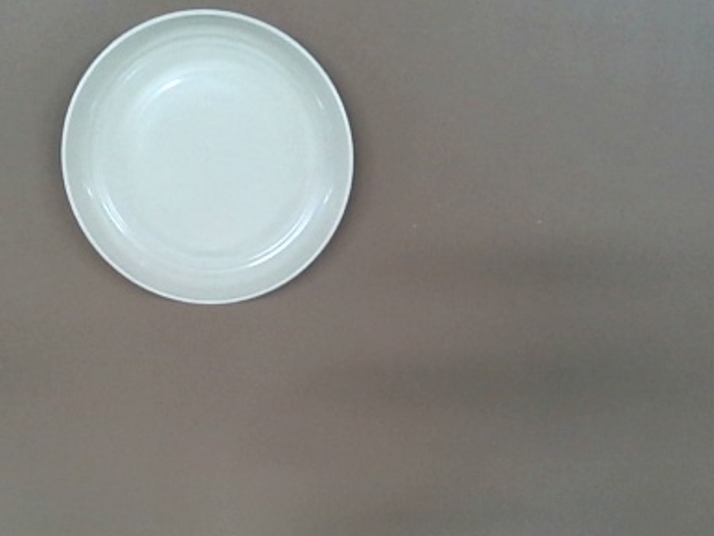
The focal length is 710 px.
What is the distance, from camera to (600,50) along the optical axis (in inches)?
20.57

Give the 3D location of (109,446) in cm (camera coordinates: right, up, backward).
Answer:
(-20.0, -14.5, -55.1)

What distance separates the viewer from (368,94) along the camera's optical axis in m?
0.509

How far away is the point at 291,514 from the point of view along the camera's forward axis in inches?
23.07

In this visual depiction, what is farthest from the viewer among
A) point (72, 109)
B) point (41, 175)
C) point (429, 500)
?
point (429, 500)

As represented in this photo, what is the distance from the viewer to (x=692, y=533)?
63.7 centimetres

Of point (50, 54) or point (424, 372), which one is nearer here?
point (50, 54)

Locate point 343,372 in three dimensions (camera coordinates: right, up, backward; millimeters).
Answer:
(-12, -83, -560)

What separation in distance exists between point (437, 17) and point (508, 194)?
0.135m

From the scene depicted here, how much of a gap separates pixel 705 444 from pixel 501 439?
0.173 m

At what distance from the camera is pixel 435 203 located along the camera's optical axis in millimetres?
536

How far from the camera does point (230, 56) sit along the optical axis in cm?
48.4

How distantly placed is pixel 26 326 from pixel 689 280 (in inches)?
20.08

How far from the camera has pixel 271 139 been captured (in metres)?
0.504

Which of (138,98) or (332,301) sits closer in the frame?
(138,98)

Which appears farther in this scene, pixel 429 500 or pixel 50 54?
pixel 429 500

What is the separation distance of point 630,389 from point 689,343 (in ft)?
0.187

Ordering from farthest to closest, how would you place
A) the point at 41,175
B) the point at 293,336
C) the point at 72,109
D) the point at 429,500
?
the point at 429,500
the point at 293,336
the point at 41,175
the point at 72,109

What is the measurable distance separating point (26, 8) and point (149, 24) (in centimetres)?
9.0

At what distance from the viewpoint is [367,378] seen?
0.564 m

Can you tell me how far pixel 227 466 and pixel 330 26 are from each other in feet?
1.133

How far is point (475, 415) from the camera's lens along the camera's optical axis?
0.583 m

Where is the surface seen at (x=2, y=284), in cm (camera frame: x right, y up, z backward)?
(-26.6, -1.2, -50.8)
